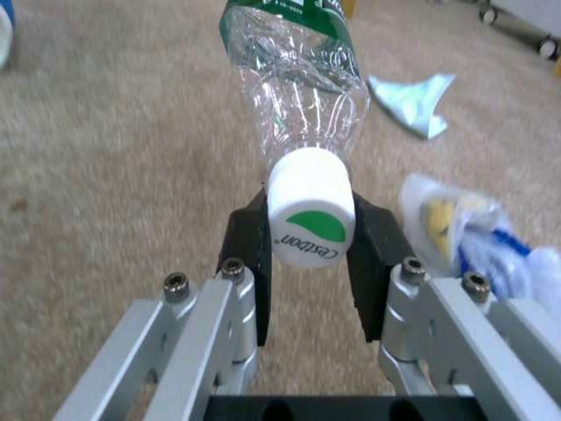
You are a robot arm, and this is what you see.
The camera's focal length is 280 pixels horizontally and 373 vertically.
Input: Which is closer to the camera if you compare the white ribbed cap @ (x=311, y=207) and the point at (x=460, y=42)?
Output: the white ribbed cap @ (x=311, y=207)
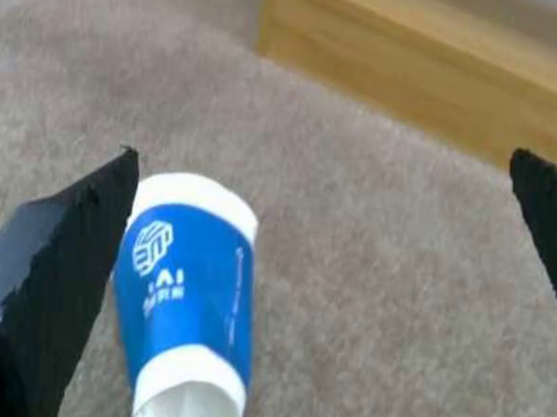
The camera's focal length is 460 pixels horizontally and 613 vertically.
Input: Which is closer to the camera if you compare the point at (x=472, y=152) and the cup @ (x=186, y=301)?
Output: the cup @ (x=186, y=301)
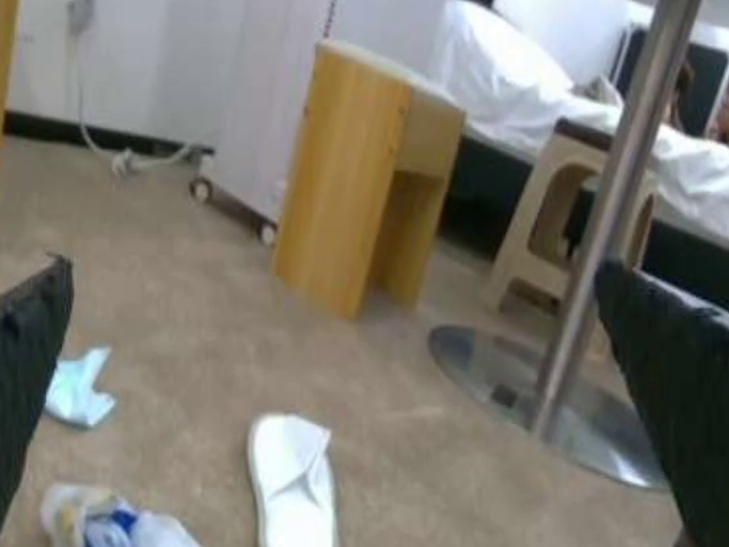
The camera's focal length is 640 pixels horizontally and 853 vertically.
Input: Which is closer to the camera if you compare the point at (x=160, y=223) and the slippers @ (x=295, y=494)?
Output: the slippers @ (x=295, y=494)
